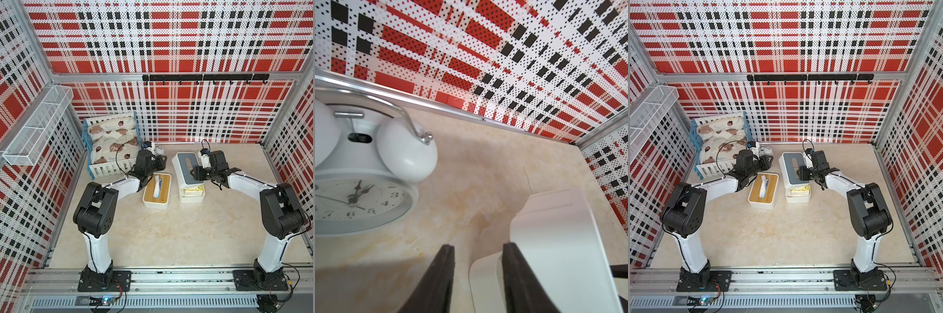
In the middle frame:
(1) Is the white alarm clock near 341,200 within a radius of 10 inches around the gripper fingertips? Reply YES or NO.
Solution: YES.
